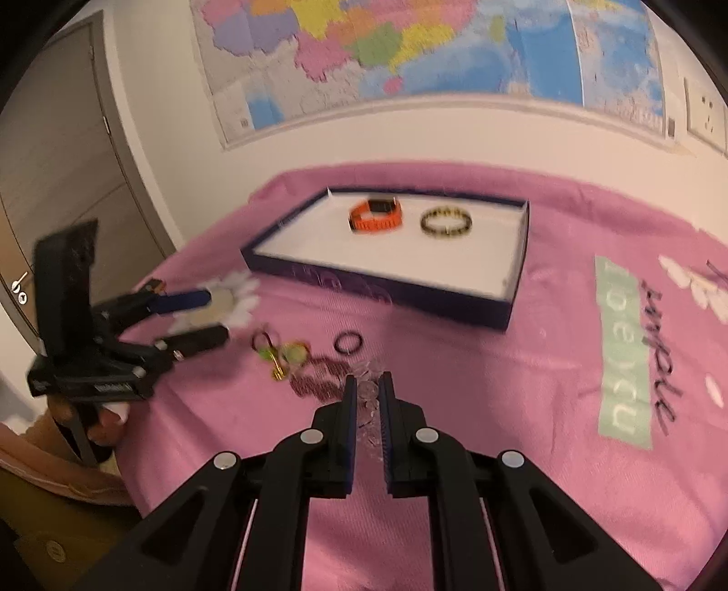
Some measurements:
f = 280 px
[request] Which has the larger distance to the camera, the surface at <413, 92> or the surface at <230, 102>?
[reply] The surface at <230, 102> is deeper.
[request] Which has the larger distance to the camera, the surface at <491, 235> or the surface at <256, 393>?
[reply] The surface at <491, 235> is deeper.
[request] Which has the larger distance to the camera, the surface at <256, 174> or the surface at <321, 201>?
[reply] The surface at <256, 174> is deeper.
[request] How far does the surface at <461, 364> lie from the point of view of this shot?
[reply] Looks like 18 cm.
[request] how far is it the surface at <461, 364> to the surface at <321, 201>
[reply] About 34 cm, straight-line.
